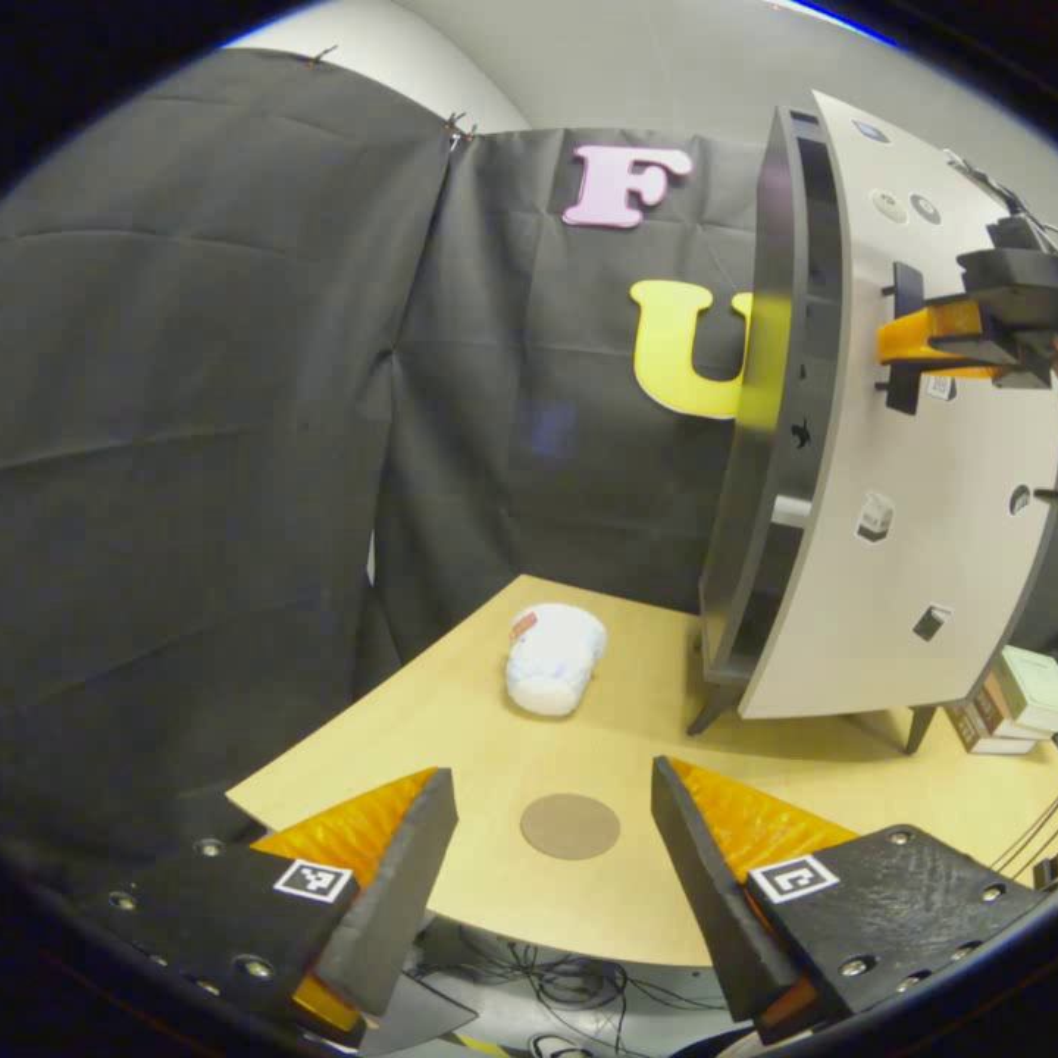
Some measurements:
Q1. What's the white bottle located at column 556, row 659's width, in millimeters?
A1. approximately 119 mm

Q2. Which of the coaster located at column 572, row 826 and the white bottle located at column 556, row 659 is the camera farther from?
A2. the white bottle

Q3. From where the camera stands, is the light wooden table located at column 484, row 720 or the dark cabinet located at column 776, row 440 closer?
A3. the dark cabinet

